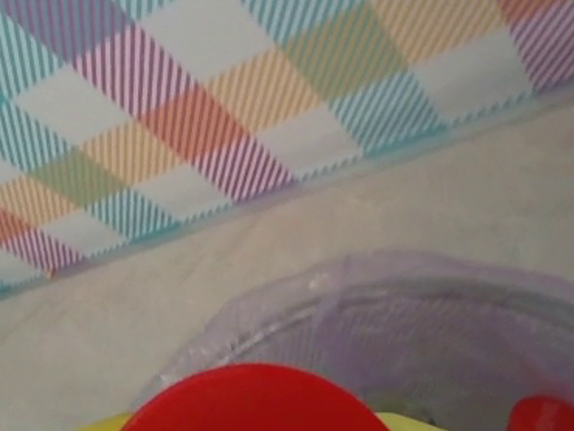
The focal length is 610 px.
[request] camera to the point at (219, 162) distance pls
(in inches) Round it. Just the number.
[reply] 27
[request] Along the viewing direction, how far away is the point at (388, 194) (inches)? Round it. Just the number.
[reply] 24
[request] which of the point at (304, 2) and the point at (145, 171) does the camera see from farther away
[reply] point at (145, 171)
